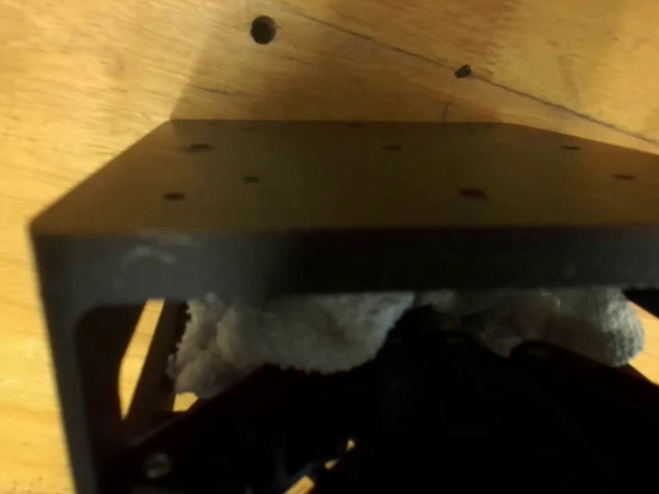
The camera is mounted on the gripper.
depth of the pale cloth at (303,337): 110 mm
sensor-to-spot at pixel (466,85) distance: 200 mm
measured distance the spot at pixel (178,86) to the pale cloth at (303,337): 120 mm
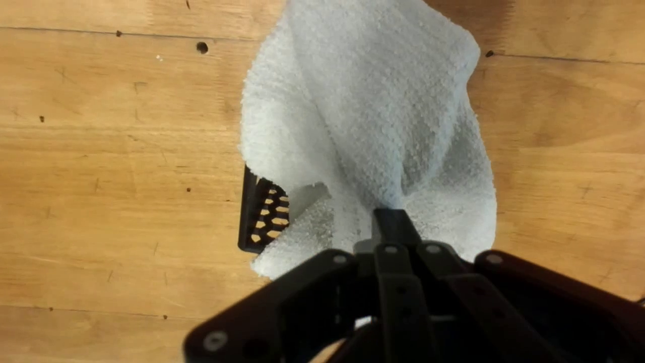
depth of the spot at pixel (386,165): 162 mm
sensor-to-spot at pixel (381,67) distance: 160 mm
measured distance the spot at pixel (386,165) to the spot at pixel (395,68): 42 mm
